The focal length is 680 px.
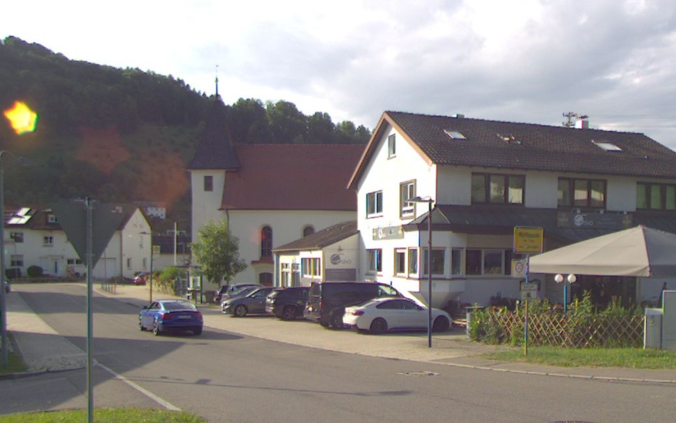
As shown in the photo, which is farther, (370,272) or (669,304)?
(370,272)

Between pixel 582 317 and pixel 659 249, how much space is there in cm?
332

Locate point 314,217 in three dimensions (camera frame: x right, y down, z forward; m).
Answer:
(-2.13, 0.57, 63.56)

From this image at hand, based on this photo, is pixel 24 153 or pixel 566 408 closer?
pixel 566 408

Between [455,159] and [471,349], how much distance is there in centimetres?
1385

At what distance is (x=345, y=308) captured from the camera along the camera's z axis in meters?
27.2

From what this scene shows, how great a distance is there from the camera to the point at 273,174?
217 feet

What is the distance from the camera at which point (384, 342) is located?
21417 millimetres

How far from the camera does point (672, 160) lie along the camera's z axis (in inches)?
1423

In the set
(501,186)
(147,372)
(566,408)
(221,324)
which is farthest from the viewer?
(501,186)

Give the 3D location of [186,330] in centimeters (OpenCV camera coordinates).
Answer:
(-593, 448, 2664)

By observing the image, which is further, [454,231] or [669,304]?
[454,231]

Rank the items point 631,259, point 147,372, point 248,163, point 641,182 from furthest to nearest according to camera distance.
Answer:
point 248,163 → point 641,182 → point 631,259 → point 147,372

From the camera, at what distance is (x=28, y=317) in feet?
107

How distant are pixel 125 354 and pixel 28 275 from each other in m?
69.5

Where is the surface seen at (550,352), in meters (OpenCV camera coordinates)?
(5.38, 3.40, 16.77)

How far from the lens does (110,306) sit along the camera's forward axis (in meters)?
41.3

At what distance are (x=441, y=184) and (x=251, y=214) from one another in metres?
35.5

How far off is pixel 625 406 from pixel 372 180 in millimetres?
28771

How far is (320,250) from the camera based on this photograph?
3920cm

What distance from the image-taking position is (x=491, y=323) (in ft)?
72.6

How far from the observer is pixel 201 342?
21740mm

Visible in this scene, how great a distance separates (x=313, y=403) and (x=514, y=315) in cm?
1285
